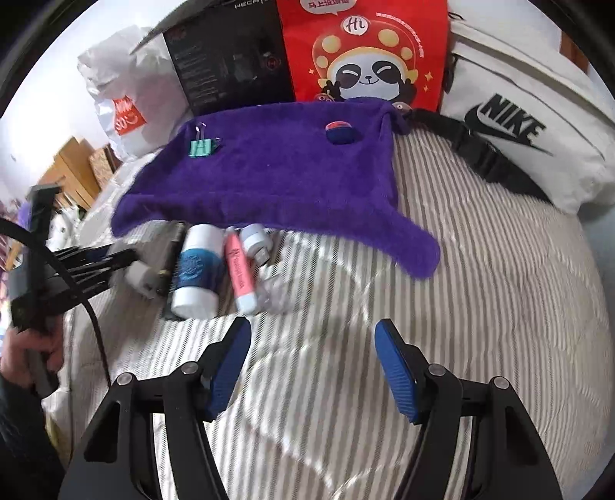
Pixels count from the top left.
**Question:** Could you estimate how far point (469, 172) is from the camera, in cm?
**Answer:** The camera is 23.3 centimeters from point (469, 172).

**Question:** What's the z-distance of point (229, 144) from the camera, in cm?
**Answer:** Depth: 31.0 centimeters.

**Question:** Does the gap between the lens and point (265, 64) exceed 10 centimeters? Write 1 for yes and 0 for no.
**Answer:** 1

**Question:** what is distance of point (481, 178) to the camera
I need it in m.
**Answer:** Close to 0.226 meters.

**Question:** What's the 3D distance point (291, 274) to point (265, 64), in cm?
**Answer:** I'd say 33.3 centimeters.

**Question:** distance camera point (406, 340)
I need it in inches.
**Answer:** The depth is 5.9 inches.

